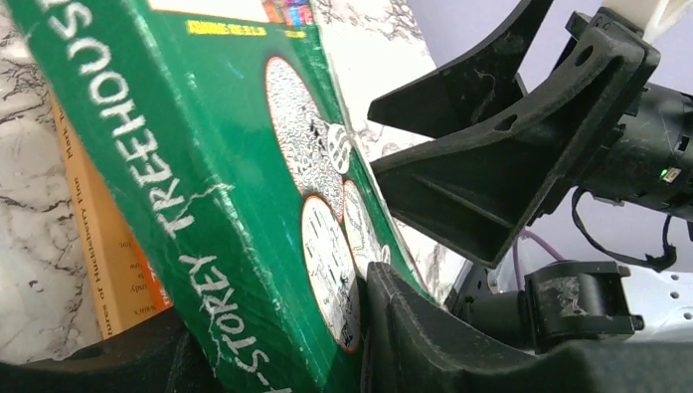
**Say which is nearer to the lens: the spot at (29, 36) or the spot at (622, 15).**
The spot at (29, 36).

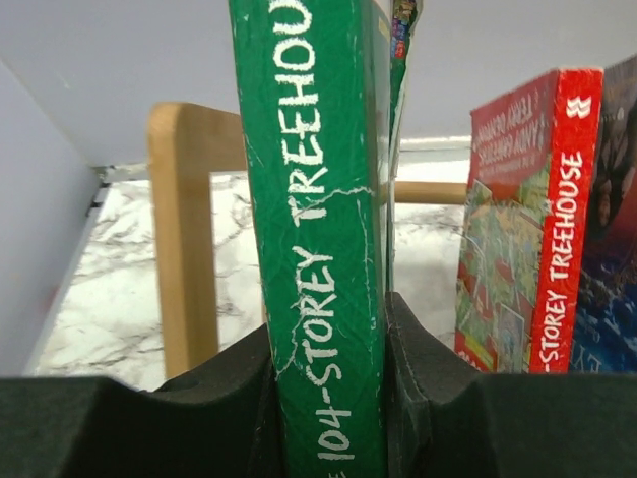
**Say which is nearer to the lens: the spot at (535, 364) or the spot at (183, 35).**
The spot at (535, 364).

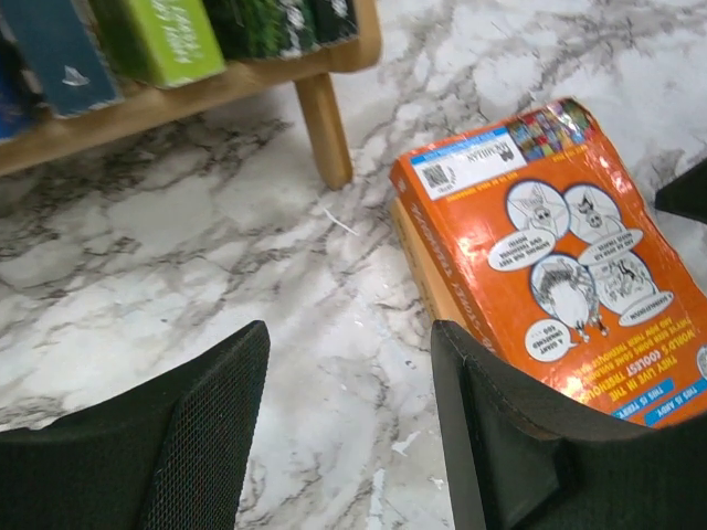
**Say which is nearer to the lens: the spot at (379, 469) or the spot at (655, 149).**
The spot at (379, 469).

